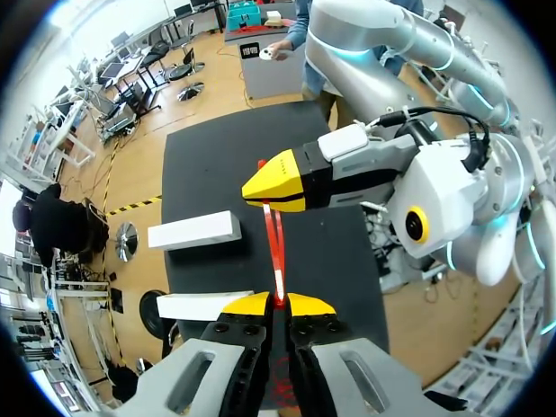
Now determine: the surface at (342,135) or the surface at (129,155), which is farther from the camera?
surface at (129,155)
How much distance separates the camera from the surface at (381,274)? (in m)
1.09
The surface at (151,94) vs the surface at (255,81), which is nearer the lens?
surface at (255,81)
Which of these two is further from the camera: the surface at (255,218), the surface at (285,80)?
surface at (285,80)
Tell me how far it is between the surface at (151,94) and the surface at (255,81). (in m)
1.77
Could you work out the distance between the surface at (255,218) and the surface at (129,155)? (in m)
2.11
